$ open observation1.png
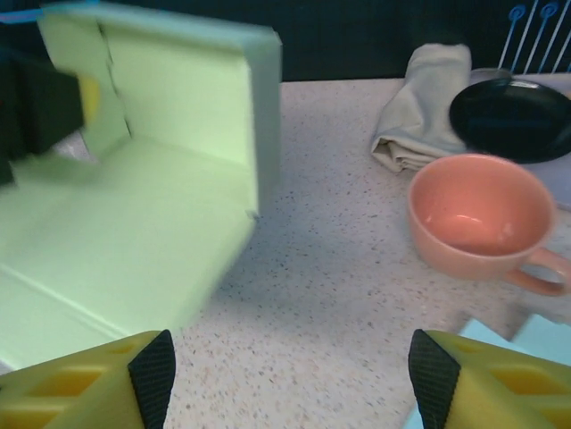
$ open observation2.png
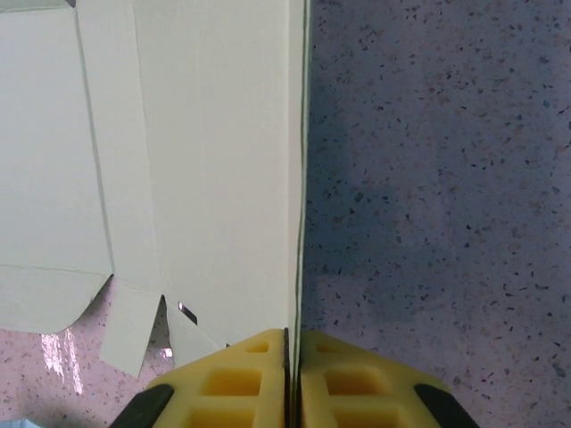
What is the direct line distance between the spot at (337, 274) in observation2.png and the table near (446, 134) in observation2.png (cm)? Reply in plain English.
My estimate is 8.6 cm.
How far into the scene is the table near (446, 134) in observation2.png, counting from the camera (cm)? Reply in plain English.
That's 16.5 cm.
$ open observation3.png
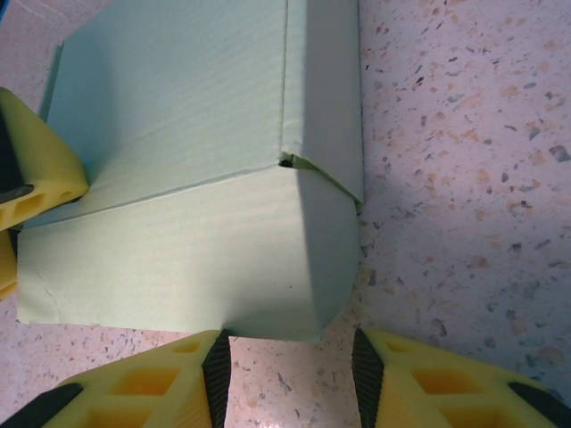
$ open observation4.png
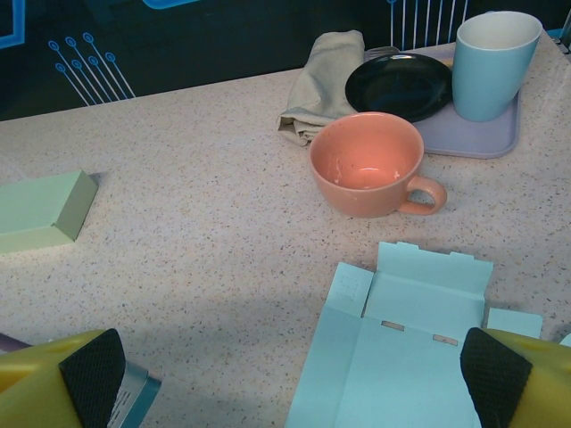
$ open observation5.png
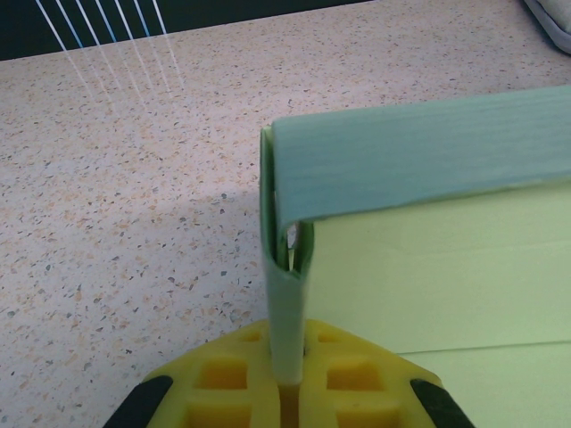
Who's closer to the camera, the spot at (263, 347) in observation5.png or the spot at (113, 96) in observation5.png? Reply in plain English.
the spot at (263, 347) in observation5.png
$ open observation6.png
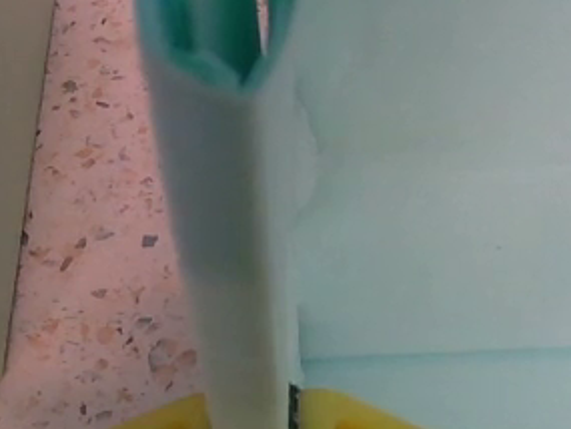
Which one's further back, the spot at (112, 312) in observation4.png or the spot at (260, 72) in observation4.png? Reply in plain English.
The spot at (260, 72) in observation4.png.
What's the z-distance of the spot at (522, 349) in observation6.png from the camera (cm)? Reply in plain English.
It's roughly 13.4 cm from the lens.
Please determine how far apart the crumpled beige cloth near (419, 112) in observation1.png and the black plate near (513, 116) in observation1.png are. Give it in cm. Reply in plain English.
roughly 12.2 cm
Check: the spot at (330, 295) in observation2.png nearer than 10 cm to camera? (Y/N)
N
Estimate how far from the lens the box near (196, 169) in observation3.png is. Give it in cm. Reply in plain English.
Roughly 9.7 cm from the viewpoint.
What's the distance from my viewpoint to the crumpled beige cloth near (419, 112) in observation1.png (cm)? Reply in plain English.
I'd estimate 43.2 cm.
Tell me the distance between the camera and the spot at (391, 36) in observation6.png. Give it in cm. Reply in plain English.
About 9.1 cm from the camera.
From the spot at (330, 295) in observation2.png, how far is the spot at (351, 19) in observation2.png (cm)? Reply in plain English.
~13.9 cm
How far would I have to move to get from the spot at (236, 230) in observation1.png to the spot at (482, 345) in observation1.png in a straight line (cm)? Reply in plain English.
It's about 16.8 cm.
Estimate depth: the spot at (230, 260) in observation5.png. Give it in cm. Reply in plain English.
The spot at (230, 260) in observation5.png sits about 17.2 cm away.
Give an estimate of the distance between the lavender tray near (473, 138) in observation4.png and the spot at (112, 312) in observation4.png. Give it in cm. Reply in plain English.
I get 47.8 cm.
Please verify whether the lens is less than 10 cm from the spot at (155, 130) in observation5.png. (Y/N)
N
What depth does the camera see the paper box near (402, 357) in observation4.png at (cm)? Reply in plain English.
30.2 cm.
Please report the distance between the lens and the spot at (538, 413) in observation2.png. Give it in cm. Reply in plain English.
Depth: 16.0 cm.
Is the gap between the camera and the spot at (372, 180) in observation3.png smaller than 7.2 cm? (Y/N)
N
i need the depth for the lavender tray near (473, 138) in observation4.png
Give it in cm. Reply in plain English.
The lavender tray near (473, 138) in observation4.png sits about 42.8 cm away.
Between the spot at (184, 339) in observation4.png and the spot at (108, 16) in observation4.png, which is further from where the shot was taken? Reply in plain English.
The spot at (108, 16) in observation4.png is the more distant one.
